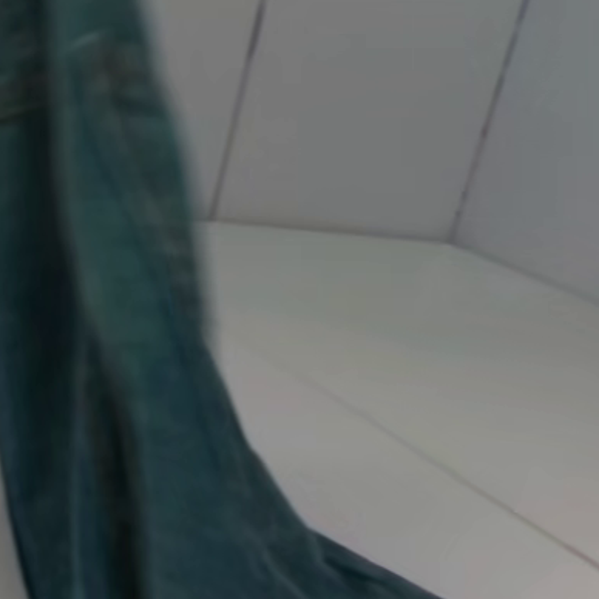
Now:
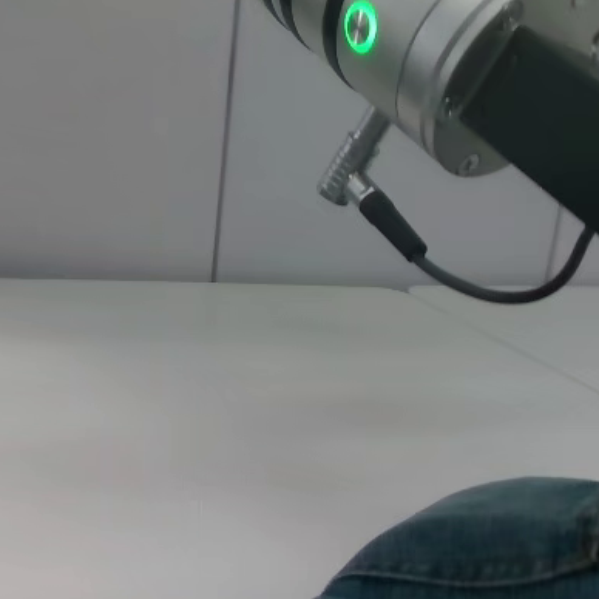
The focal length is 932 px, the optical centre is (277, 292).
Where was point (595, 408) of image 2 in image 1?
[234, 364]
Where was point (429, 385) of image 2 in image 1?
hidden
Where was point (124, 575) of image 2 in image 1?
out of view
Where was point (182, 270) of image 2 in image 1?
out of view
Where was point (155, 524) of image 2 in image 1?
out of view
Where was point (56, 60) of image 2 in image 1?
out of view
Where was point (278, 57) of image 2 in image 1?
out of view
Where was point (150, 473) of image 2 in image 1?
out of view
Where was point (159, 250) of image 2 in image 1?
out of view
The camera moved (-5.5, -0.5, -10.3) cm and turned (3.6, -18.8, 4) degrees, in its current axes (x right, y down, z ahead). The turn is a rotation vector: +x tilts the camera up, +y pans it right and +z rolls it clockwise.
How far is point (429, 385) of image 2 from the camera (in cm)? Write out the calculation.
In image 1: hidden, so can't triangulate
Depth ≈ 64.0 cm
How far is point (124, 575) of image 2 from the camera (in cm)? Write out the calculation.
In image 1: out of view, so can't triangulate
Depth ≈ 37.4 cm
